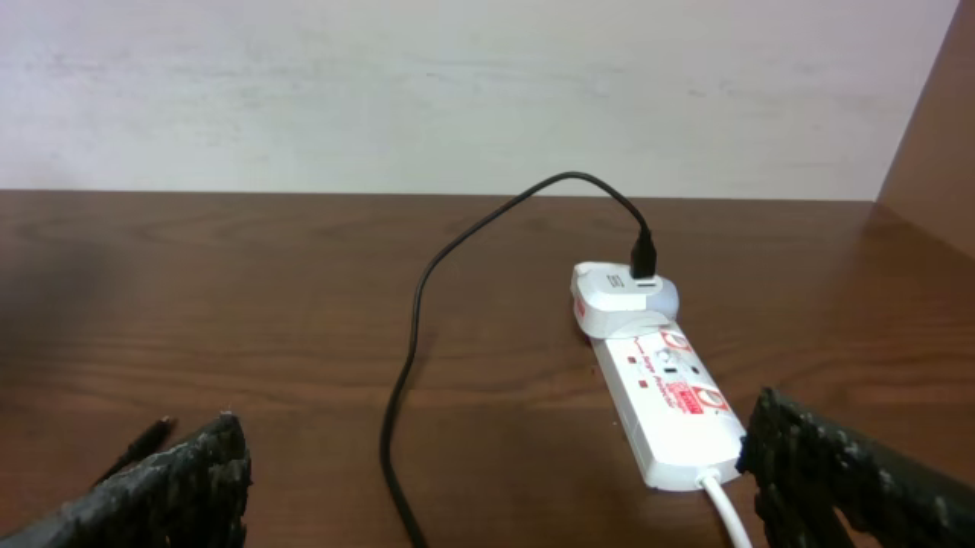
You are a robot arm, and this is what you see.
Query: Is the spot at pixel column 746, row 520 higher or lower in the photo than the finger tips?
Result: lower
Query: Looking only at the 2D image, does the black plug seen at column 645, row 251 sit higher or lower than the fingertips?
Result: higher
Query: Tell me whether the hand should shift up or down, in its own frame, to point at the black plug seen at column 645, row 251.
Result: down
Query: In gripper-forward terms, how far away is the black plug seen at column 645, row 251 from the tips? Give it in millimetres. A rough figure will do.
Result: 243
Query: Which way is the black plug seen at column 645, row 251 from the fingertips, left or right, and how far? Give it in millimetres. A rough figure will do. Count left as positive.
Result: -110
